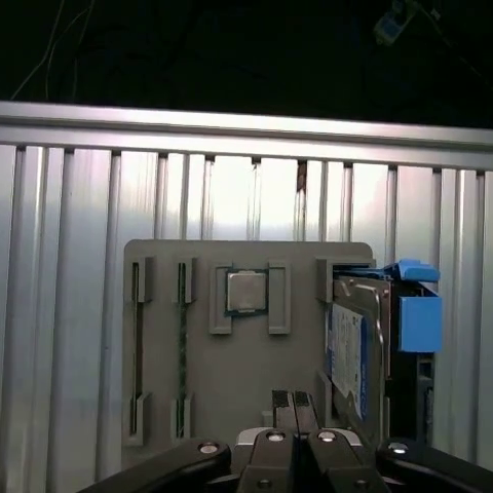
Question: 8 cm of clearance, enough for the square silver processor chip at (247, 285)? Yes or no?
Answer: Yes

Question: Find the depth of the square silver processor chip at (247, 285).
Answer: Roughly 33.1 cm.

